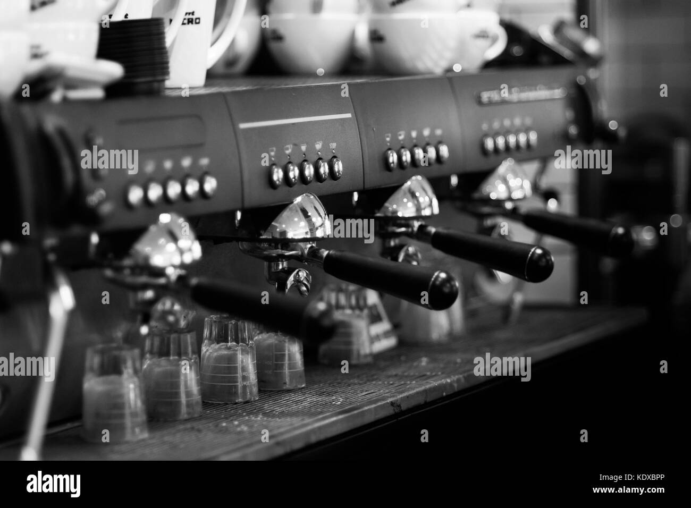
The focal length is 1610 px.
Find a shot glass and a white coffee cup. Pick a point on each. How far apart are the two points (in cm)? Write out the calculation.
Shot glass: at (113, 395), depth: about 134.8 cm
White coffee cup: at (311, 41), depth: about 167.0 cm
Gap across the image: about 37.5 cm
Depth gap = 167.0 - 134.8 = 32.2 cm
Total distance = sqrt(gap across the image^2 + depth gap^2) = sqrt(37.5^2 + 32.2^2) = 49.4 cm
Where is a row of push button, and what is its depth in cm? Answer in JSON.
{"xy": [171, 191], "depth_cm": 127.7}
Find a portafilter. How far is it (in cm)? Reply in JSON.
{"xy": [341, 264], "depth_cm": 140.8}
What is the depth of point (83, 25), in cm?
124.6
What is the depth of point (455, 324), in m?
1.857
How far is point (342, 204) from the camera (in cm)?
159.9
